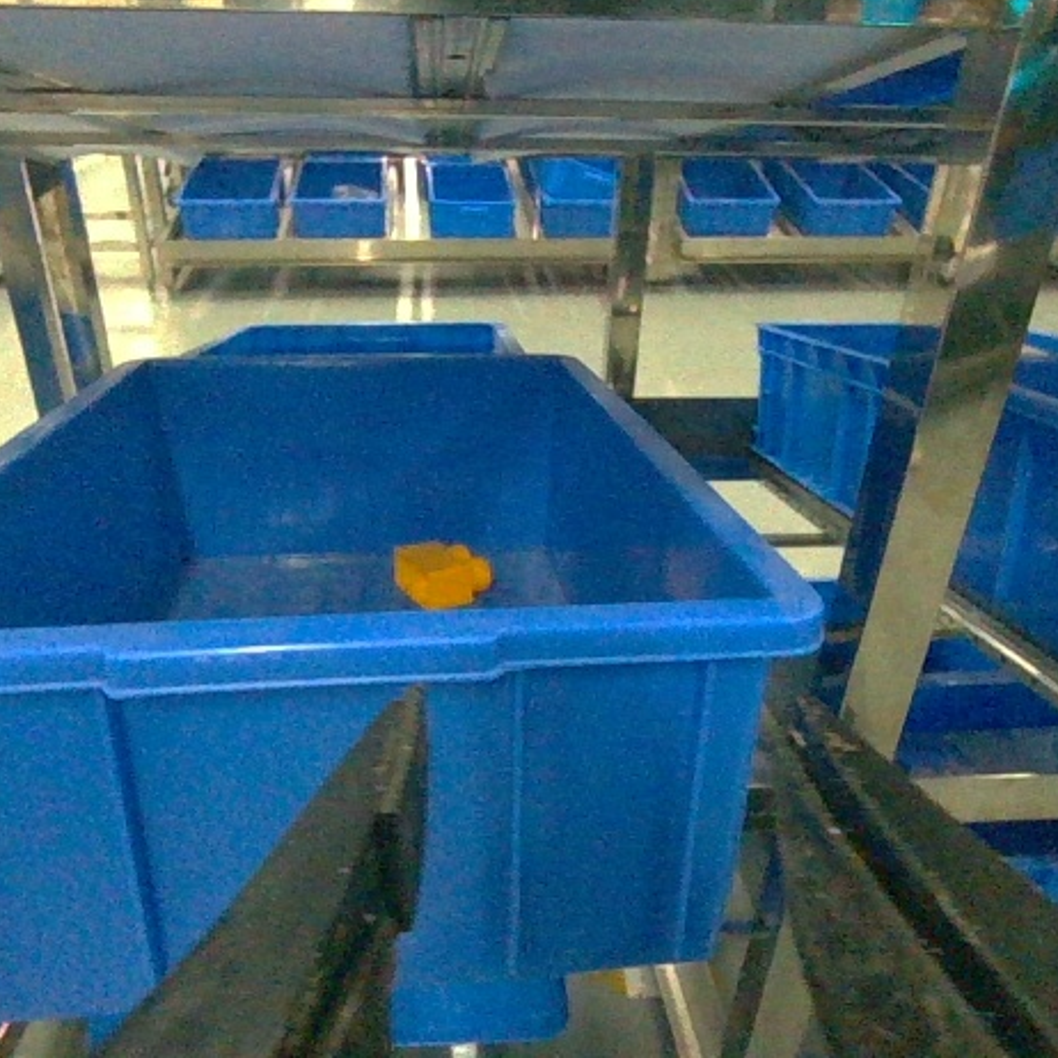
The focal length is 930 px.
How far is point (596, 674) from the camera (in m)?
0.309
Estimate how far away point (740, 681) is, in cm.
31.9
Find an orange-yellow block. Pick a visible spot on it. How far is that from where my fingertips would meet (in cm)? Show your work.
Where the fingertips would meet: at (589, 738), depth ≈ 10.0 cm
Orange-yellow block: at (443, 575), depth ≈ 67.7 cm
Ahead = object depth - fingertip depth = 67.7 - 10.0 = 57.7 cm
Right of the fingertips ≈ -5.6 cm
Down from the fingertips ≈ 1.2 cm
Total distance = √(ahead² + right² + down²) = √(57.7² + (-5.6)² + 1.2²) = 58.0 cm
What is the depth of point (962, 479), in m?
0.414
